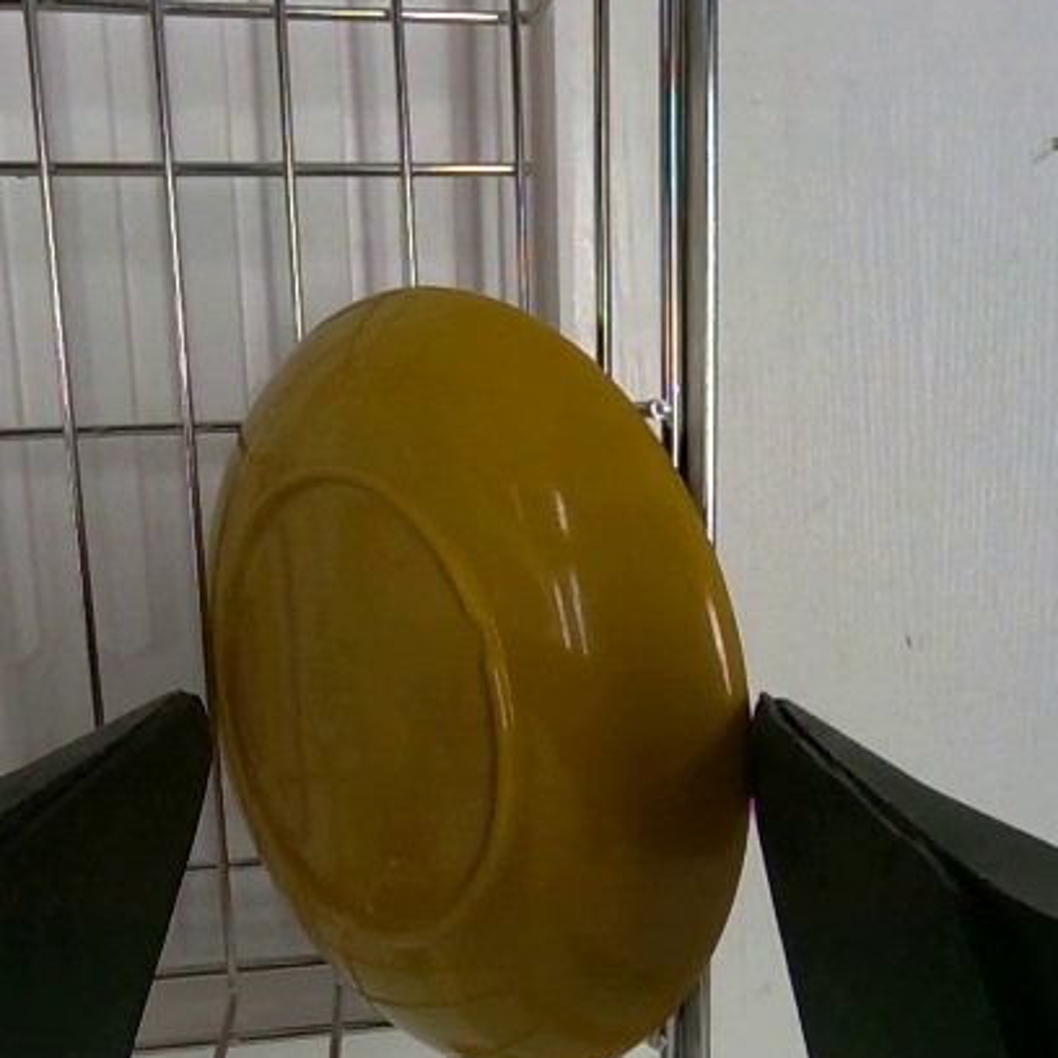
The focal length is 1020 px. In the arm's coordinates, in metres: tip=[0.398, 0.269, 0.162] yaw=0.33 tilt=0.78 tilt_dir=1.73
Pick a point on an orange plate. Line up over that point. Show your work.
Orange plate: at (481, 657)
Going straight down, the gripper lands at: (472, 712)
Offset right in the picture ≈ 0.002 m
Offset up in the picture ≈ 0.008 m
Picture right, in the arm's axes = (cos(yaw), sin(yaw)) = (cos(0.33), sin(0.33)) = (0.946, 0.324)
Picture up, in the arm's axes = (-sin(yaw), cos(yaw)) = (-0.324, 0.946)
Move = offset right × picture right + offset up × picture up = 0.002 × (0.946, 0.324) + 0.008 × (-0.324, 0.946) = (-0.001, 0.008) m
New position = tip + move = (0.398, 0.269) + (-0.001, 0.008) = (0.397, 0.277) m
Length of the move = √((-0.001)² + 0.008²) = 0.008 m
Lined up to begin with (within 0.02 m)? 0.008 < 0.02, so yes
